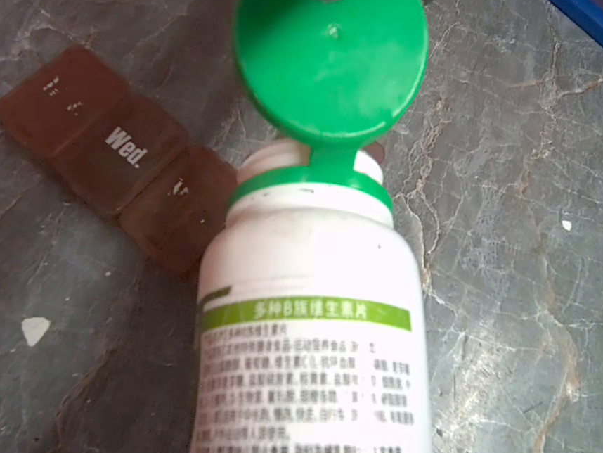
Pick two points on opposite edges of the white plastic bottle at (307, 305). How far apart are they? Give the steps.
Actual size ≈ 4.4 cm
Endpoints: (198, 305), (423, 305)
Size in the image = 423 - 198 = 225 px
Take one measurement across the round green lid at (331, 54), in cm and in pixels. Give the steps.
Actual size ≈ 3.8 cm
Endpoints: (235, 52), (428, 57)
Size in the image = √((428 - 235)² + (57 - 52)²) = 193 px
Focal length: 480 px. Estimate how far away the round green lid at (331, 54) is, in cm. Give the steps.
Depth = focal length · actual size / size in the image = 480 · 3.8 / 193 = 9.5 cm
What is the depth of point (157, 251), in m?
0.15
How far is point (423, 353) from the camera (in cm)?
9.3
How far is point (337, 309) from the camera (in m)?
0.08
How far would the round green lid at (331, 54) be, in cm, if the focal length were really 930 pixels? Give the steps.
Depth = focal length · actual size / size in the image = 930 · 3.8 / 193 = 18.3 cm
